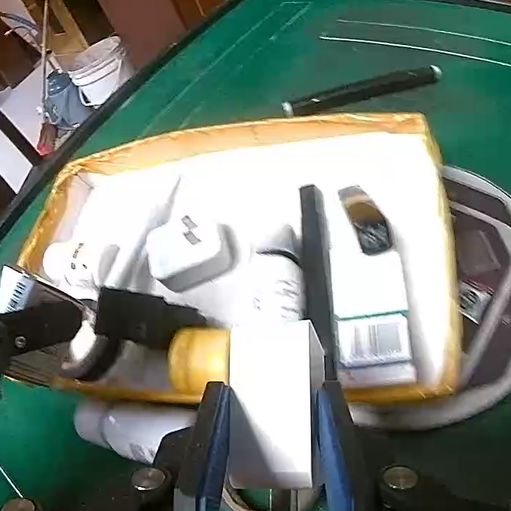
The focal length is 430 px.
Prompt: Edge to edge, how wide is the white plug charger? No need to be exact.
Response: 6 cm

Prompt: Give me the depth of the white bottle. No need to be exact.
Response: 22 cm

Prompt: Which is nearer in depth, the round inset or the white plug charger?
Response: the round inset

